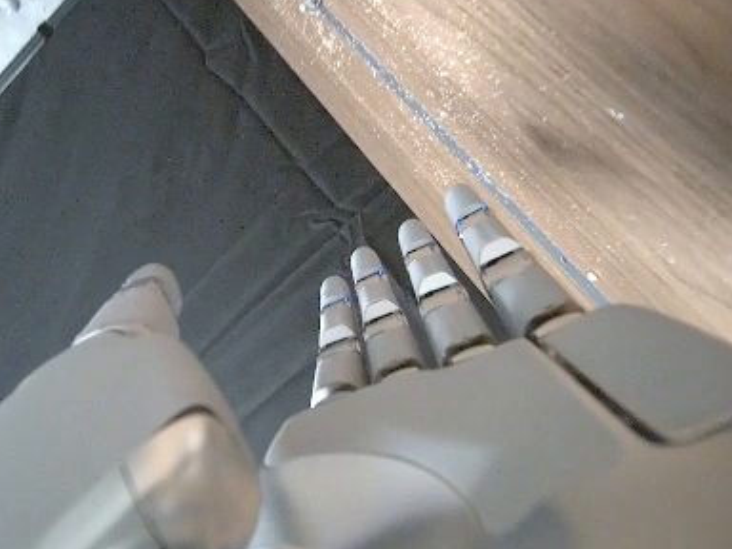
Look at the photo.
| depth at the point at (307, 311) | 564 millimeters |
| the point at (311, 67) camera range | 514 millimeters |
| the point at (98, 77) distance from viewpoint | 768 millimeters |
